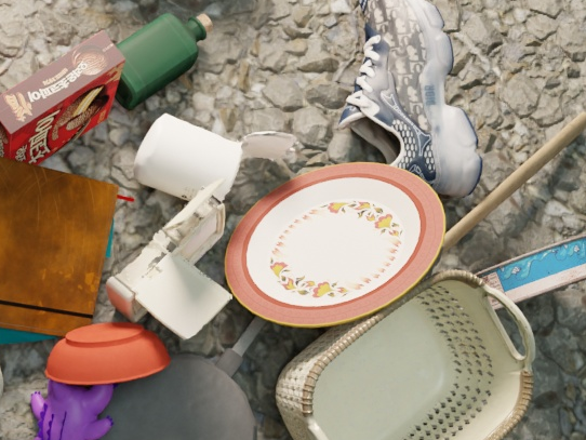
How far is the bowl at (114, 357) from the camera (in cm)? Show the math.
Edge pixels: (46, 361), (168, 353)
True span ≈ 11.8 cm
Span in the image = √((168 - 46)² + (361 - 353)²) = 122 px
Focal length ≈ 990 px
Depth = focal length · true span / span in the image = 990 · 11.8 / 122 = 95.8 cm
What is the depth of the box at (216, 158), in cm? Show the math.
Edge pixels: (145, 135), (286, 157)
True span ≈ 15.2 cm
Span in the image = √((286 - 145)² + (157 - 135)²) = 143 px
Depth = focal length · true span / span in the image = 990 · 15.2 / 143 = 105.2 cm
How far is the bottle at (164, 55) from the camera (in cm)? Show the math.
Edge pixels: (117, 90), (212, 23)
True span ≈ 12.6 cm
Span in the image = √((212 - 117)² + (90 - 23)²) = 116 px
Depth = focal length · true span / span in the image = 990 · 12.6 / 116 = 107.5 cm
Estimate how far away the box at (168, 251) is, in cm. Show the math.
Edge pixels: (106, 293), (220, 183)
True span ≈ 15.4 cm
Span in the image = √((220 - 106)² + (293 - 183)²) = 158 px
Depth = focal length · true span / span in the image = 990 · 15.4 / 158 = 96.5 cm
